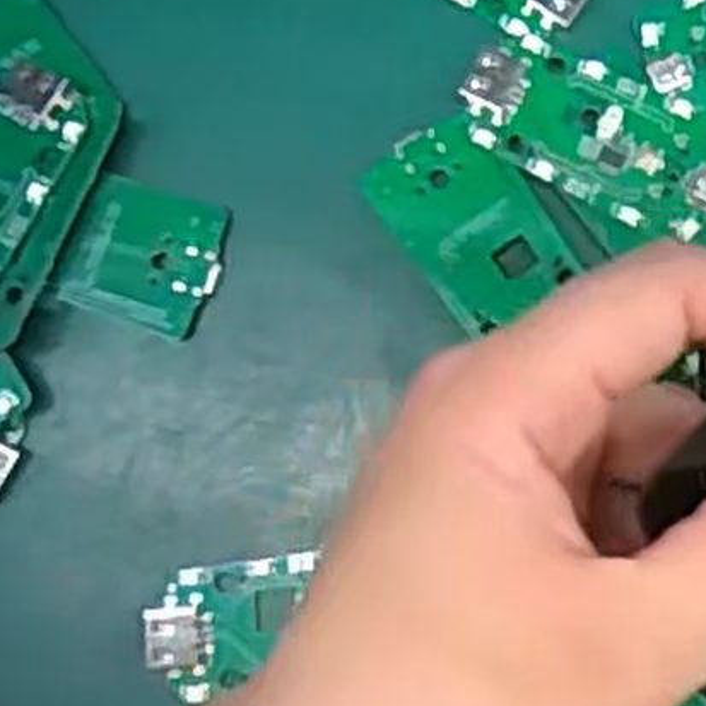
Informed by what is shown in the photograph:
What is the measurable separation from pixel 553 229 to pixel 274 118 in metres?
0.070

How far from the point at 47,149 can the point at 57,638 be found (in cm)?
11.4

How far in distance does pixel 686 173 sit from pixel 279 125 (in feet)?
0.312

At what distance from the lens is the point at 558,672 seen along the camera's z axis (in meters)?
0.185

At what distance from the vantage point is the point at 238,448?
0.308 metres

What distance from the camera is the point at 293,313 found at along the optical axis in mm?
308

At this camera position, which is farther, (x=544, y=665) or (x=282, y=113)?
(x=282, y=113)

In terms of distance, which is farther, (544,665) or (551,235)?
(551,235)

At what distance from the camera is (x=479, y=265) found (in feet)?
0.975

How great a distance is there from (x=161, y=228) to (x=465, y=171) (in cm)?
7.0

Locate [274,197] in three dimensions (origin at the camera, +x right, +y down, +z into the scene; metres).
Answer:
(-0.018, -0.036, 0.308)

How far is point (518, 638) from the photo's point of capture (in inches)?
7.26

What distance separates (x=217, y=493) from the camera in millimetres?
309

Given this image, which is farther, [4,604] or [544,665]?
[4,604]

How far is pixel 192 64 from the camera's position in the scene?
0.308 meters

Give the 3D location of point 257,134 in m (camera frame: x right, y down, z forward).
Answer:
(-0.022, -0.051, 0.307)

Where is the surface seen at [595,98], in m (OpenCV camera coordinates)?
(0.055, -0.059, 0.294)

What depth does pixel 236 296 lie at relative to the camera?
0.307 m

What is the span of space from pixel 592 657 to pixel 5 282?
0.542 feet

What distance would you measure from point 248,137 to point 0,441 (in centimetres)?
8.7

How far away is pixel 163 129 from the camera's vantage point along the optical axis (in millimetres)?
307
